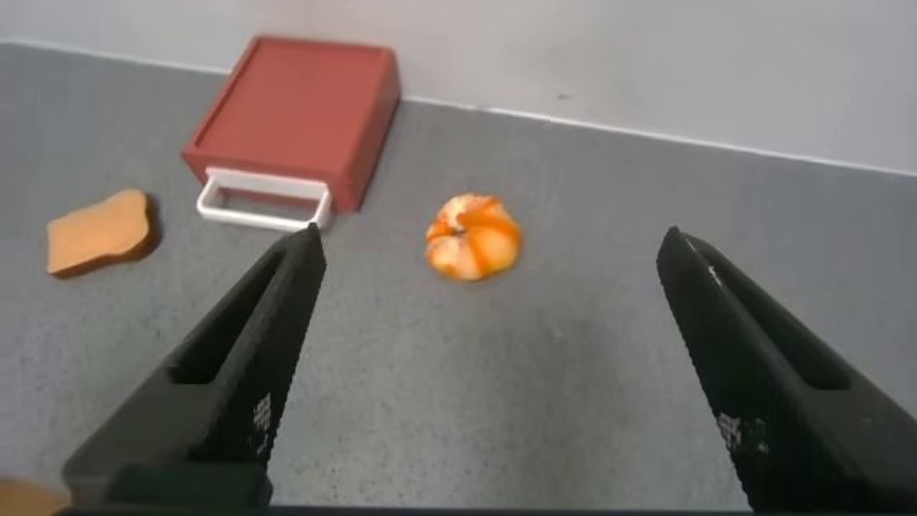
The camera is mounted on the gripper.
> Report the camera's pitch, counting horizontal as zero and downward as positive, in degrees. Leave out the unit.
60
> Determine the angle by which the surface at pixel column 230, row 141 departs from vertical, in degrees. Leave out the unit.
85
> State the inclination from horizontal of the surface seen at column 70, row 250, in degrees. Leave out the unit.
3
